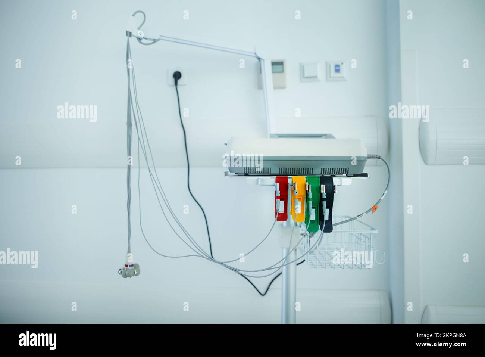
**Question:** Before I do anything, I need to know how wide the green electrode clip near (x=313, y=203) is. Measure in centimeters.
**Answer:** Side to side, the width of the green electrode clip near (x=313, y=203) is about 3.2 cm.

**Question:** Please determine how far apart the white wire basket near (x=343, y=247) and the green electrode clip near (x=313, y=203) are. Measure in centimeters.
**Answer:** Taking depth into account, the white wire basket near (x=343, y=247) and the green electrode clip near (x=313, y=203) are 21.6 cm apart.

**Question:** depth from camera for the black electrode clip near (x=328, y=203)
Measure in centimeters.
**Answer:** The black electrode clip near (x=328, y=203) sits 79.5 cm from the camera.

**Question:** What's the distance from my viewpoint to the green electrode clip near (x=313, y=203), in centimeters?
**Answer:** The camera sees the green electrode clip near (x=313, y=203) at a depth of 80.9 cm.

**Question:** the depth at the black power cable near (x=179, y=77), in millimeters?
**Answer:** From the lens, the black power cable near (x=179, y=77) is about 1200 mm away.

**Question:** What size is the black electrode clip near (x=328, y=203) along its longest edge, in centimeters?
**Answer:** Taking its longest dimension, the black electrode clip near (x=328, y=203) measures about 13.8 cm.

